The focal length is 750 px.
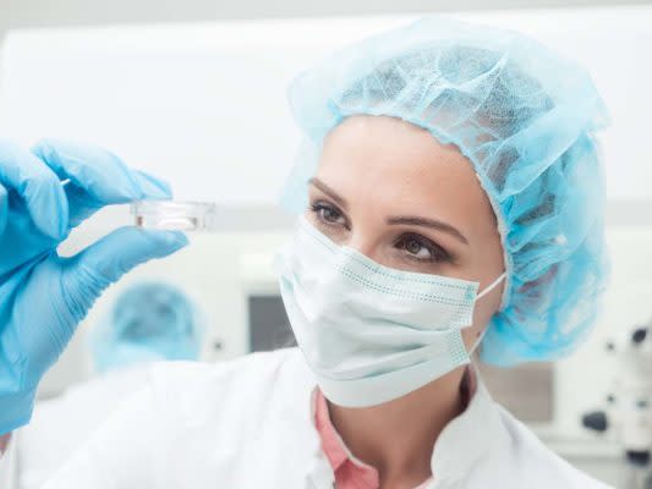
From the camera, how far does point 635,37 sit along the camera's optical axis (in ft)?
5.15

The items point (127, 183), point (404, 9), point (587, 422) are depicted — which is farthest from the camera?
point (587, 422)

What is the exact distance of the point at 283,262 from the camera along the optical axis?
3.82 feet

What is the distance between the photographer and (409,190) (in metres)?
1.03

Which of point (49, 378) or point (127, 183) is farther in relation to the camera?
point (49, 378)

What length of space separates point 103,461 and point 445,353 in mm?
559

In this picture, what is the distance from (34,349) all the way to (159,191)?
10.8 inches

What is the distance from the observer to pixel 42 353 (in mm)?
1044

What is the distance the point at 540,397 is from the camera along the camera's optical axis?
9.37 ft

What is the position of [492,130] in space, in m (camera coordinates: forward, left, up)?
(1.10, -0.25, 0.17)

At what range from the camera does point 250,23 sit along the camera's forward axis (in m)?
1.63

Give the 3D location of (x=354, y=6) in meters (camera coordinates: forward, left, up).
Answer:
(1.55, -0.06, 0.49)

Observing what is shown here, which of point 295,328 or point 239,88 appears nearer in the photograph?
point 295,328

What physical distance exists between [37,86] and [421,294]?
41.8 inches

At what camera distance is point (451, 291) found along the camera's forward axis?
1.08 metres

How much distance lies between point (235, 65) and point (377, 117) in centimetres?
65

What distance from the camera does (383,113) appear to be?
1081 millimetres

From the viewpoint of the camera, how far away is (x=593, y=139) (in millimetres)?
1145

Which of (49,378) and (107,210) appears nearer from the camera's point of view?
(107,210)

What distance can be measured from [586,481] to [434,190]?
0.56 metres

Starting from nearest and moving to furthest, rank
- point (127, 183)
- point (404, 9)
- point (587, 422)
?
1. point (127, 183)
2. point (404, 9)
3. point (587, 422)

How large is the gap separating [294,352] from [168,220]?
0.44 meters

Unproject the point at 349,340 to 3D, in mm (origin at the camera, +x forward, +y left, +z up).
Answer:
(1066, -33, -137)
